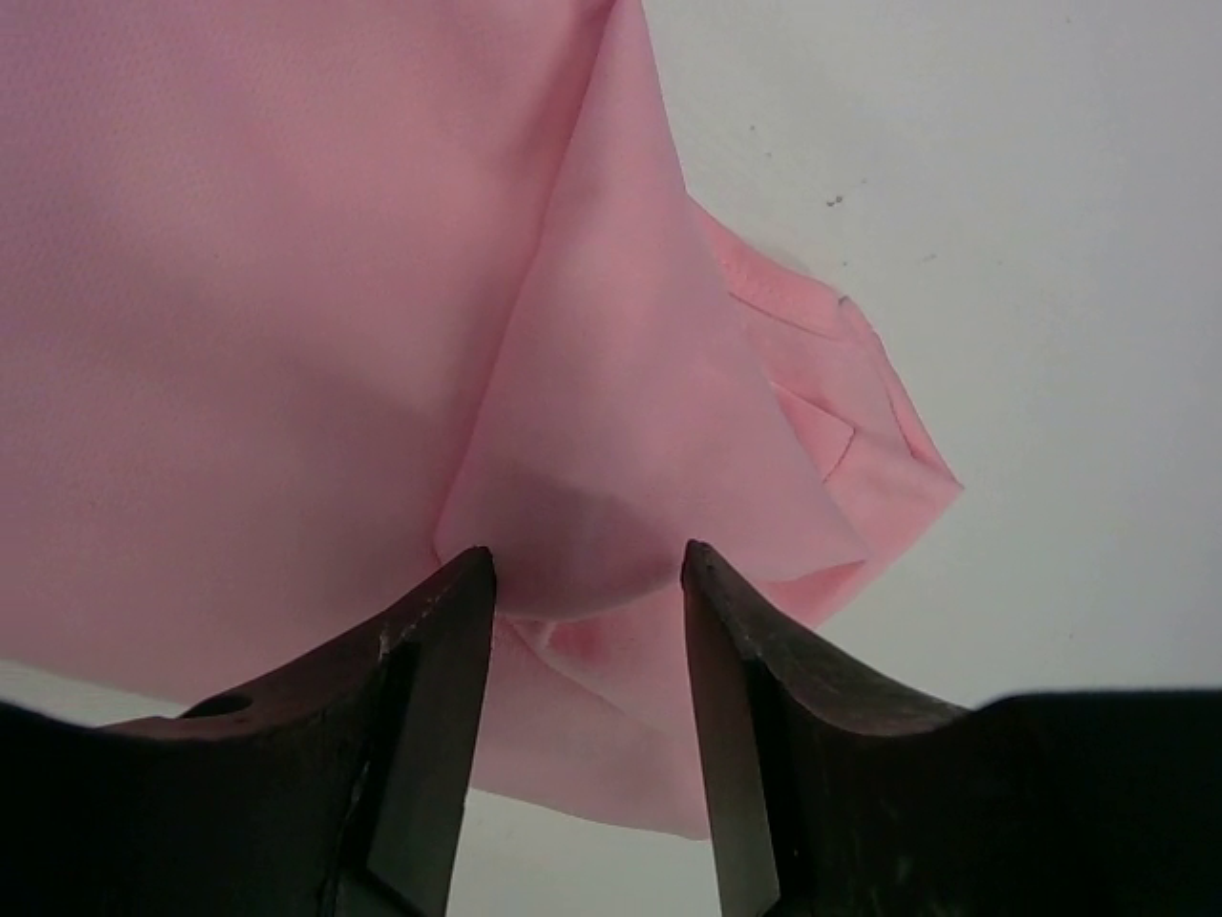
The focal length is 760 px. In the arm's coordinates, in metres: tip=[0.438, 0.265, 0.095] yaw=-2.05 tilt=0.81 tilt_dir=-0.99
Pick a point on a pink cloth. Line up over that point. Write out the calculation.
Pink cloth: pixel (583, 518)
Where the gripper would land: (528, 522)
Error right in the picture: about 0.014 m
Error up in the picture: about -0.001 m
Picture right, in the arm's axes = (cos(yaw), sin(yaw)) = (cos(-2.05), sin(-2.05)) = (-0.461, -0.887)
Picture up, in the arm's axes = (-sin(yaw), cos(yaw)) = (0.887, -0.461)
Move = error right * picture right + error up * picture up = 0.014 * (-0.461, -0.887) + (-0.001) * (0.887, -0.461) = (-0.007, -0.012) m
New position = tip + move = (0.438, 0.265) + (-0.007, -0.012) = (0.431, 0.253) m
Distance to move = sqrt((-0.007)^2 + (-0.012)^2) = 0.014 m
Lined up before the move (within 0.02 m)? 0.014 < 0.02, so yes
